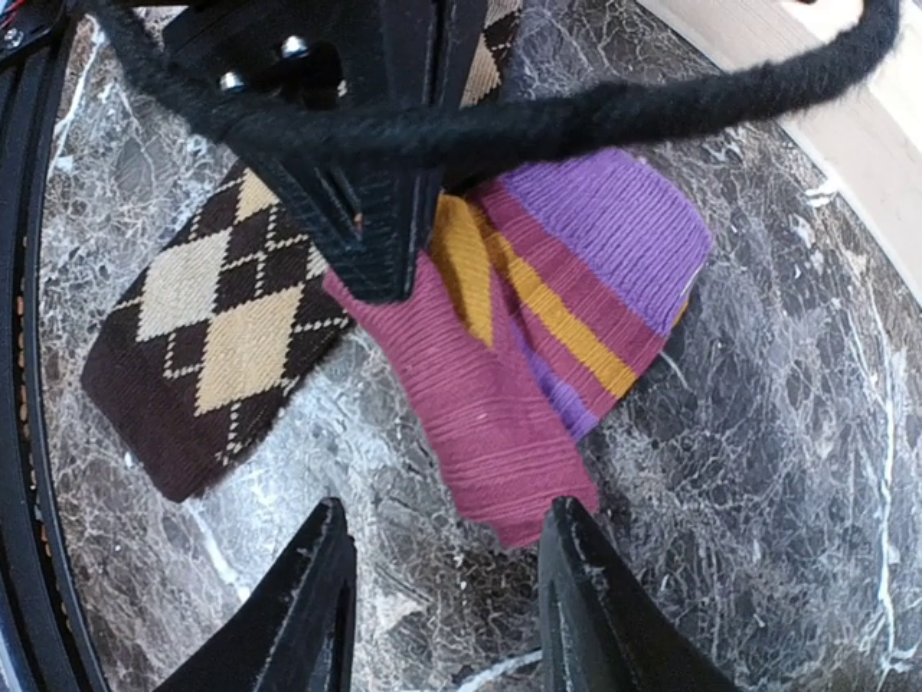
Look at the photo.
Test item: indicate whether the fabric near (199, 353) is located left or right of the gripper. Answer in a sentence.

In the photo, the fabric near (199, 353) is found to the left of the gripper.

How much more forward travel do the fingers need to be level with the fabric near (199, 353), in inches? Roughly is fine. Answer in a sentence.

For the fingertips to be even with the fabric near (199, 353), the arm must advance 3 inches.

